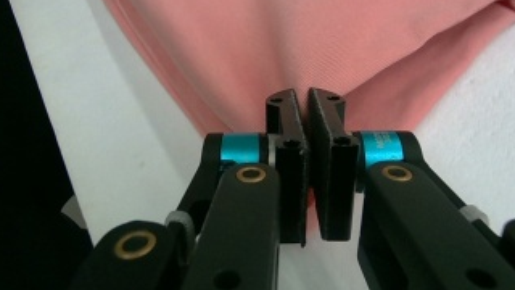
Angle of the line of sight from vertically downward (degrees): 31 degrees
